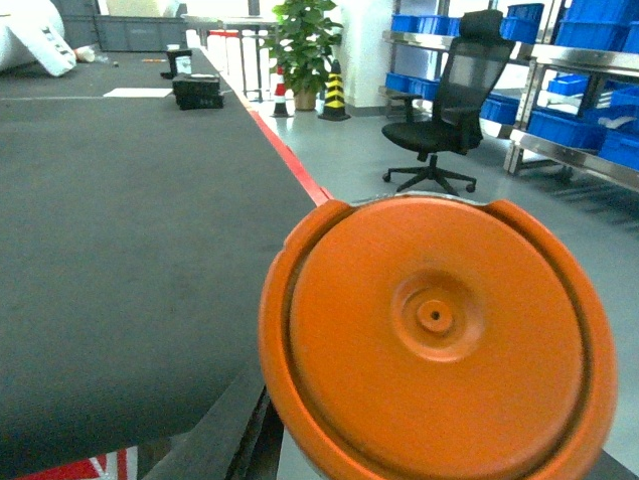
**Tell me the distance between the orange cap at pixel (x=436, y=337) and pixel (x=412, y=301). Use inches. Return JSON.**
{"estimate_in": 0.3}

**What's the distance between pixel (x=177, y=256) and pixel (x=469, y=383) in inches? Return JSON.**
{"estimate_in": 20.7}

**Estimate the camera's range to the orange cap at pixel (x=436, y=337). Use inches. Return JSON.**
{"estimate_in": 2.5}

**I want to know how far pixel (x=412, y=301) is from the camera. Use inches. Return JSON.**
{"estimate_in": 2.6}

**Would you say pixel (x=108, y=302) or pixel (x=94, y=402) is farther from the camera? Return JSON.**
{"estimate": "pixel (x=108, y=302)"}

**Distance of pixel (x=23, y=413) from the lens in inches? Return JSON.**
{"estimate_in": 13.5}

